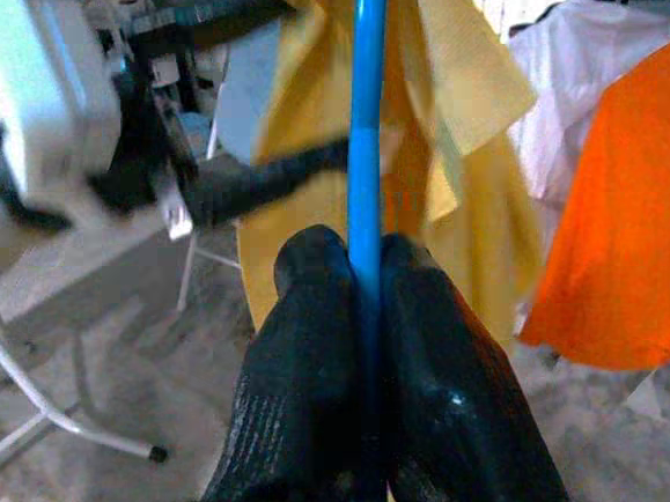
Q: Camera-to-spot at pixel (73, 116) range? Answer in mm.
A: 105 mm.
Q: Are the camera and the spot at pixel (620, 179) separated by more than 900 mm? (Y/N)
A: N.
Q: How far would I have to move to get from the spot at pixel (653, 426) to the spot at pixel (620, 179) in a straight line? Answer in mm.
A: 568 mm.
Q: distance from the spot at pixel (137, 464) to the spot at pixel (166, 192)? Answer in mm.
A: 944 mm.
Q: what depth is the spot at pixel (653, 426) at
Answer in mm.
A: 920 mm.
Q: Tell me how far it is between the spot at pixel (353, 133) and the spot at pixel (199, 403). Answer in mm.
A: 1036 mm.
Q: Need the closer of the spot at pixel (137, 464) and the spot at pixel (166, 192) to the camera.
A: The spot at pixel (166, 192).
